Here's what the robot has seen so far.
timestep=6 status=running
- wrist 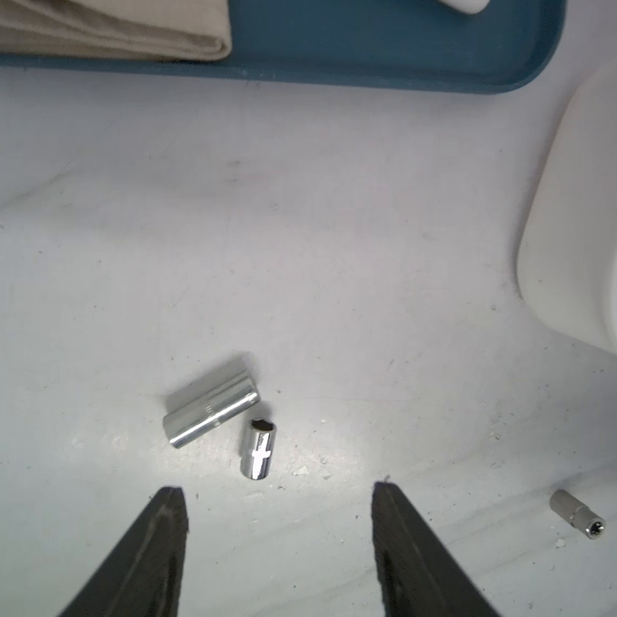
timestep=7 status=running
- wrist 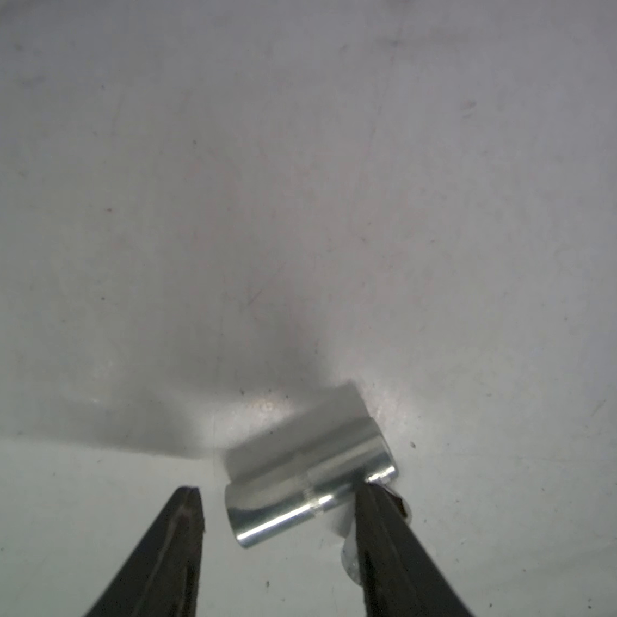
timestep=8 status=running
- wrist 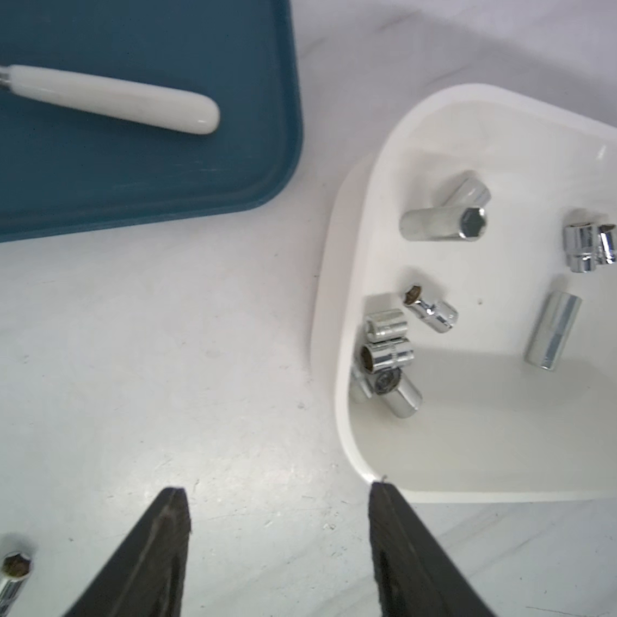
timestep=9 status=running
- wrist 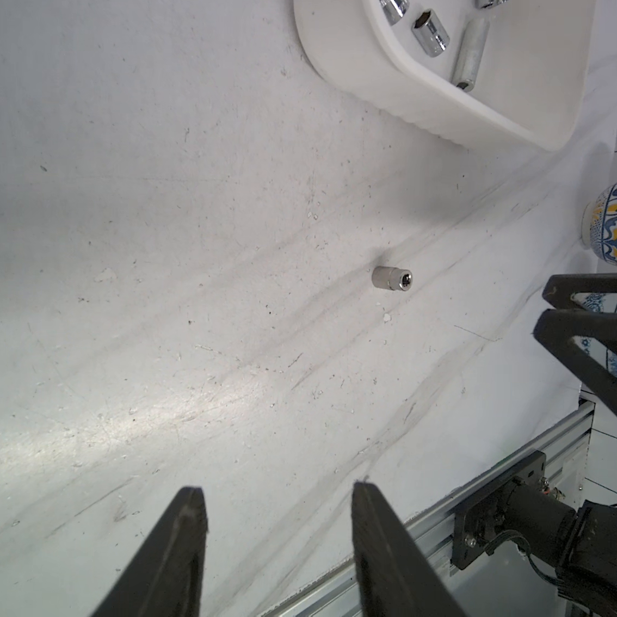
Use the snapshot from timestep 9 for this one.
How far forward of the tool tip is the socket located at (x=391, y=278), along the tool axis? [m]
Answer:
About 0.177 metres
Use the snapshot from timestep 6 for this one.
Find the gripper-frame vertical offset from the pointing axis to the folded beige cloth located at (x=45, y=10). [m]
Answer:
0.112 metres up
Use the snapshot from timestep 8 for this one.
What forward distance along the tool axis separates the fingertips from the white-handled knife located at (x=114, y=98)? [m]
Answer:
About 0.107 metres
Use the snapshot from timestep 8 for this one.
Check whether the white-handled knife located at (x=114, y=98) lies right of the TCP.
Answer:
No
